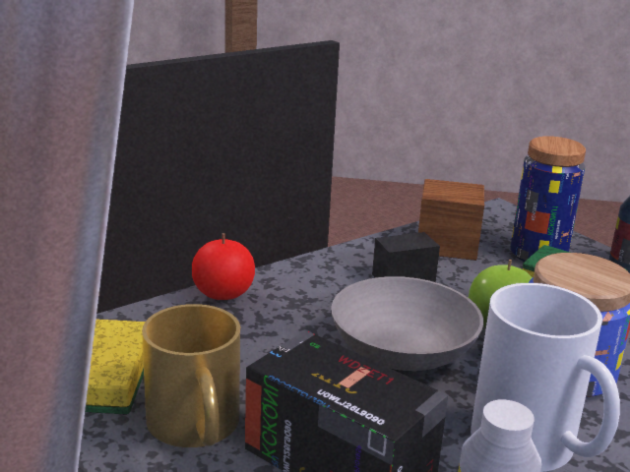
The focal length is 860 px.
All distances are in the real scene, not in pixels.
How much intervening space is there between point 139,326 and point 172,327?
3.18 inches

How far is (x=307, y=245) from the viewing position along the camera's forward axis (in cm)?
142.7

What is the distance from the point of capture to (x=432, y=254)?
0.867 meters

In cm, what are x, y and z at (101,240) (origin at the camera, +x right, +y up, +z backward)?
(-6.9, -0.1, -28.1)

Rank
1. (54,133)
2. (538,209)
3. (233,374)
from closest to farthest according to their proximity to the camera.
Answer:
(54,133)
(233,374)
(538,209)

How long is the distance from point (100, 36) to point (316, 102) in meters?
1.101

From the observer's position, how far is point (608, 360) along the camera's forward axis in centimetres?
69.4

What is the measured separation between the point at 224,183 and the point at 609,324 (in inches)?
28.27

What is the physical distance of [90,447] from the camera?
24.70 inches

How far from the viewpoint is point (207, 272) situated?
801 millimetres

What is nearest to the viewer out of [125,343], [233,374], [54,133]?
[54,133]

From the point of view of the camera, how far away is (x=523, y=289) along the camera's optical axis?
64.6 cm

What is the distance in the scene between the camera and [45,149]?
24.0 cm

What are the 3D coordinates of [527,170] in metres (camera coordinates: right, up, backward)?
(0.221, 0.068, -0.901)

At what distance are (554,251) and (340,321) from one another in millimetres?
269

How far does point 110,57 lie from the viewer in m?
0.245

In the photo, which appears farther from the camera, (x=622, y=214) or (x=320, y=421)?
(x=622, y=214)

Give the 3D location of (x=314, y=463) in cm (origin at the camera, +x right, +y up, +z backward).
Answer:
(0.0, -15.6, -58.9)

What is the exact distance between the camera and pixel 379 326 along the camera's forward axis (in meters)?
0.791

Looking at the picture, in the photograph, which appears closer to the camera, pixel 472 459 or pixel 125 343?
pixel 472 459

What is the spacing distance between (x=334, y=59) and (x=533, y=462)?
2.964 feet

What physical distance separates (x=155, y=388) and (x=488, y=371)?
0.789 ft
